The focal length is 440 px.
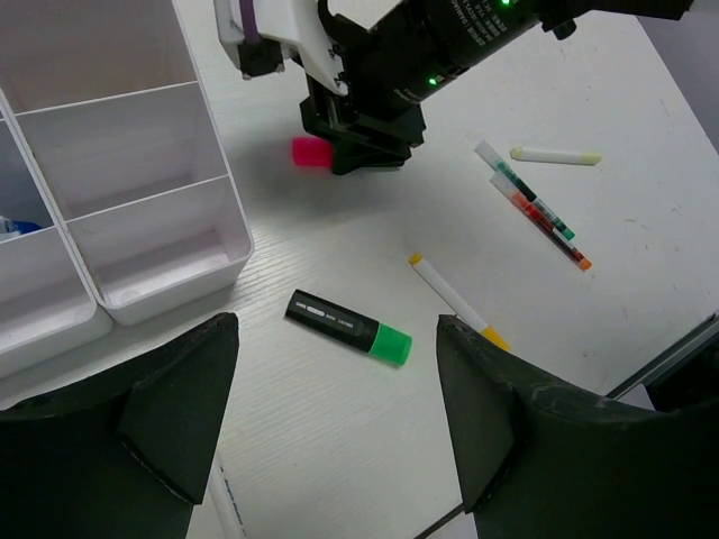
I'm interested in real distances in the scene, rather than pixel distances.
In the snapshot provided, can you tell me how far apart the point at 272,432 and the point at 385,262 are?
0.169 meters

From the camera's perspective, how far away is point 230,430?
31.5 cm

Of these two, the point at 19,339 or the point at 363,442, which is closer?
the point at 19,339

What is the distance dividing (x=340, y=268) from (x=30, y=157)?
0.225 metres

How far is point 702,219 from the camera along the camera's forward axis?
560 mm

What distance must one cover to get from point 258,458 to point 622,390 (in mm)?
366

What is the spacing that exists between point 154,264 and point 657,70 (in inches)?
27.75

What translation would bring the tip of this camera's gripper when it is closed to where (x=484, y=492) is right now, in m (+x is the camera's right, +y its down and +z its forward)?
(0.034, 0.030, -0.055)

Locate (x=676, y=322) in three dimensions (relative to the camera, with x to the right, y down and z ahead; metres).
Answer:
(0.370, 0.055, 0.495)

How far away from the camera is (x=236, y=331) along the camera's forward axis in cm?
15.1

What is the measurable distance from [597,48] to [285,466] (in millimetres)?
634

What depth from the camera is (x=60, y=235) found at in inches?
9.25

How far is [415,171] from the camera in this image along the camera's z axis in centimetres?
42.7

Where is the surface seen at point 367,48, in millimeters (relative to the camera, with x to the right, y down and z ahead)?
(11, -142, 277)

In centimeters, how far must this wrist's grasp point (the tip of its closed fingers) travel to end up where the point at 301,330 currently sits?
20.5

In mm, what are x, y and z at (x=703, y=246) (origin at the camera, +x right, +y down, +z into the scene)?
(441, -34, 545)

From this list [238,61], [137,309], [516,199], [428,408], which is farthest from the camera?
[516,199]

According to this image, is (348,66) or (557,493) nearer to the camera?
(557,493)

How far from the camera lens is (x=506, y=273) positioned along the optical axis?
431 mm

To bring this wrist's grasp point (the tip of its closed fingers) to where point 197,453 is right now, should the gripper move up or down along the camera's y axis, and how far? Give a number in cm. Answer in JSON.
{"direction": "down", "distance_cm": 2.9}

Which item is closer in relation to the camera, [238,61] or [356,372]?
[238,61]

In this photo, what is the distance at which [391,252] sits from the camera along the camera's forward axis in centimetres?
39.6

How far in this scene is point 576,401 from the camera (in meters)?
0.075

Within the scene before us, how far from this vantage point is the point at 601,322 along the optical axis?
0.457 meters

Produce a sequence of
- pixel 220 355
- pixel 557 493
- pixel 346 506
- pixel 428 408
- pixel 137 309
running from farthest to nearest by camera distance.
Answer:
pixel 428 408, pixel 346 506, pixel 137 309, pixel 220 355, pixel 557 493

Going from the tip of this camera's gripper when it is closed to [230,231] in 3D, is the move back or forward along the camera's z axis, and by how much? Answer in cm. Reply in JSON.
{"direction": "forward", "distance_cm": 16.2}

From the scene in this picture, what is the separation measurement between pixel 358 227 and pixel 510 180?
0.185 metres
